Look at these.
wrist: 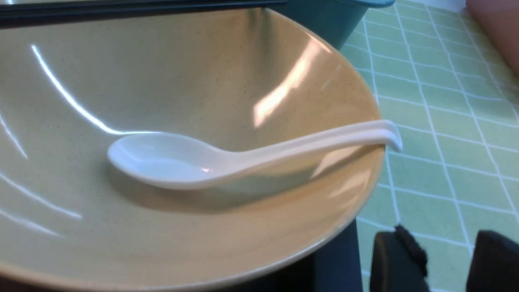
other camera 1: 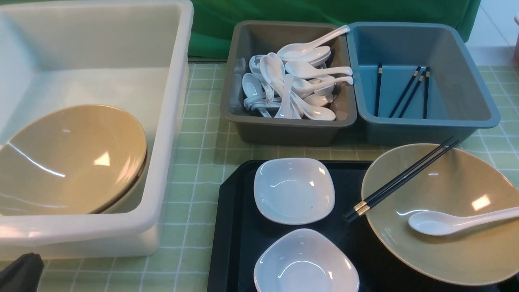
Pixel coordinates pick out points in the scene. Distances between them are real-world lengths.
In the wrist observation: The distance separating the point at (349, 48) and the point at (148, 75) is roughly 22.5 centimeters.
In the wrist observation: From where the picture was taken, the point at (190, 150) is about 24.3 centimeters away.
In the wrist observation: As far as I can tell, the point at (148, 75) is 26.1 centimeters from the camera.
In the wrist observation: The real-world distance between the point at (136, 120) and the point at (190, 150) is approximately 4.4 centimeters.
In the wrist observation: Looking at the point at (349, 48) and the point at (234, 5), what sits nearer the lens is the point at (234, 5).
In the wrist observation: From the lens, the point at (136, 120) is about 26.2 centimeters away.
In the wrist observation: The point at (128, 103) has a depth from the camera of 26.0 centimeters.
